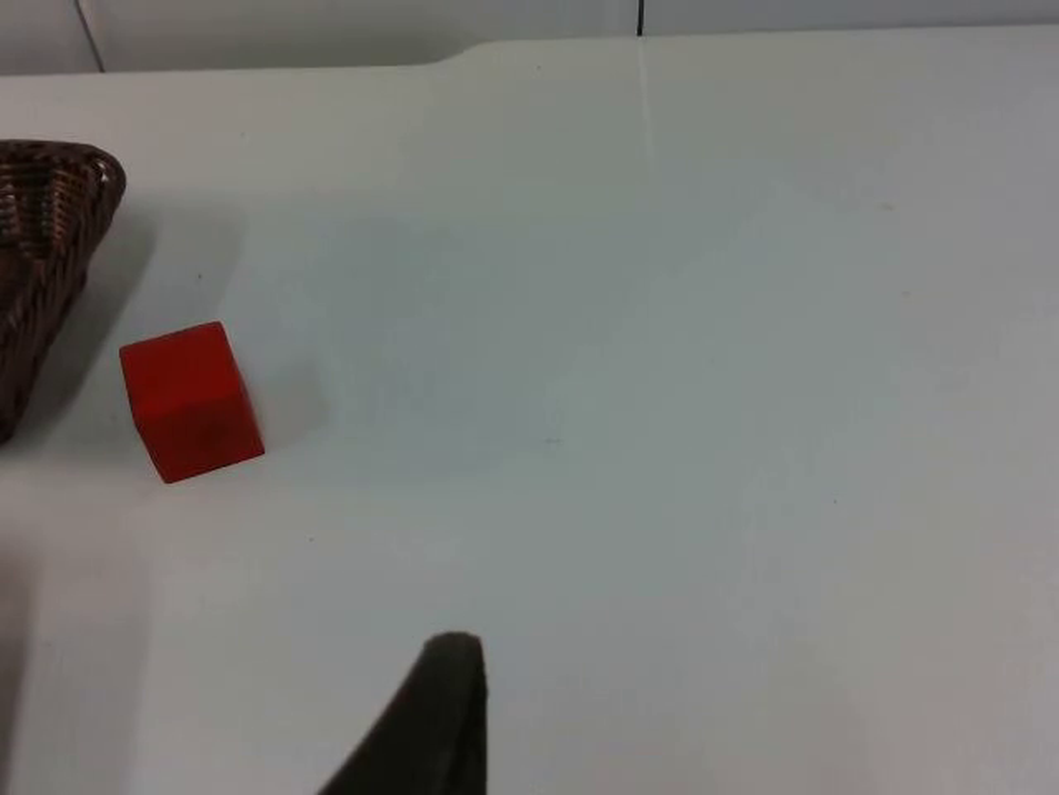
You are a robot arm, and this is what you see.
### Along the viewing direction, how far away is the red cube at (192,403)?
Roughly 45.5 cm.

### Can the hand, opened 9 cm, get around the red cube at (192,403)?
Yes

